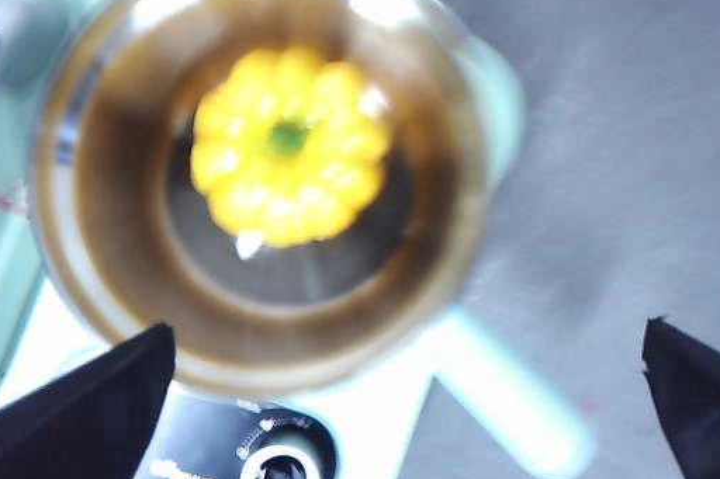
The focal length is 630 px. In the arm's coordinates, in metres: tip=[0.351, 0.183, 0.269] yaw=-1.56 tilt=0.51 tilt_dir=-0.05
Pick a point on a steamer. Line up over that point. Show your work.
Steamer: at (438, 261)
Where the gripper would land: (397, 314)
Gap right in the image ≈ 0.014 m
Gap up in the image ≈ 0.019 m
Image right, in the arm's axes = (cos(yaw), sin(yaw)) = (cos(-1.56), sin(-1.56)) = (0.011, -1.000)
Image up, in the arm's axes = (-sin(yaw), cos(yaw)) = (1.000, 0.011)
Move = gap right × image right + gap up × image up = 0.014 × (0.011, -1.000) + 0.019 × (1.000, 0.011) = (0.019, -0.014) m
Goal = tip + move = (0.351, 0.183) + (0.019, -0.014) = (0.370, 0.169) m
Distance to move = √(0.019² + (-0.014)²) = 0.024 m
Lined up before moving (within 0.02 m)? 0.024 ≥ 0.02, so no
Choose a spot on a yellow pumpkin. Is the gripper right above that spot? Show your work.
Yellow pumpkin: at (288, 142)
Where the gripper would land: (397, 314)
Gap right in the image ≈ -0.043 m
Gap up in the image ≈ 0.065 m
Image right, in the arm's axes = (cos(yaw), sin(yaw)) = (cos(-1.56), sin(-1.56)) = (0.011, -1.000)
Image up, in the arm's axes = (-sin(yaw), cos(yaw)) = (1.000, 0.011)
Move = gap right × image right + gap up × image up = -0.043 × (0.011, -1.000) + 0.065 × (1.000, 0.011) = (0.065, 0.044) m
Goal = tip + move = (0.351, 0.183) + (0.065, 0.044) = (0.416, 0.227) m
Distance to move = √(0.065² + 0.044²) = 0.078 m
Lined up (within 0.02 m)? 0.078 ≥ 0.02, so no
